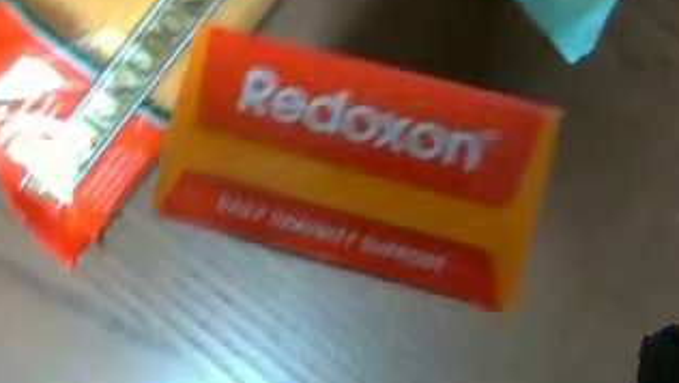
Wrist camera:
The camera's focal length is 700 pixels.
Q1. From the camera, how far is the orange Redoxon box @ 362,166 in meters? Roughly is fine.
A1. approximately 0.12 m

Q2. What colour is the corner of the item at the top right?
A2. It is a light teal colour.

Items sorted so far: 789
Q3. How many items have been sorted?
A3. 789 items

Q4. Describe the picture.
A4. A blurry view shows an orange and red Redoxon box on a greyish-brown surface, with a shiny red and yellow packet beside it and the corner of a teal item above.

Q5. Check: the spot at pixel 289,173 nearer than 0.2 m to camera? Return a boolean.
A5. true

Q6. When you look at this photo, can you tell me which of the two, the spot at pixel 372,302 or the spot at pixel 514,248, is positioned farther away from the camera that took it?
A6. the spot at pixel 372,302

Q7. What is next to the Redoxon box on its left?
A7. A shiny, mostly red and yellow food packet is next to it on the left.

